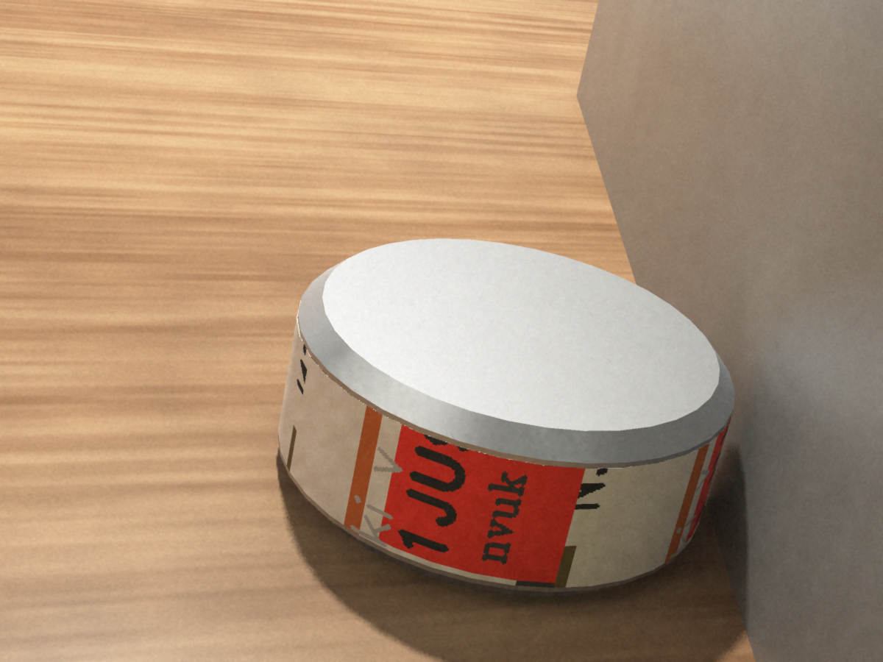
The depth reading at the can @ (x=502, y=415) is 11 inches.
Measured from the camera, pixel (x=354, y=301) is 12 inches away.
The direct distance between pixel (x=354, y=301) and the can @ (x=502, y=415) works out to 2 inches.
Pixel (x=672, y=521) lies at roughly 12 inches from the camera.
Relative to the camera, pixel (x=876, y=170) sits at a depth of 10 inches.
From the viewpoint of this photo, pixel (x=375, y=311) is 12 inches away.
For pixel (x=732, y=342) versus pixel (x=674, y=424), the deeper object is pixel (x=732, y=342).
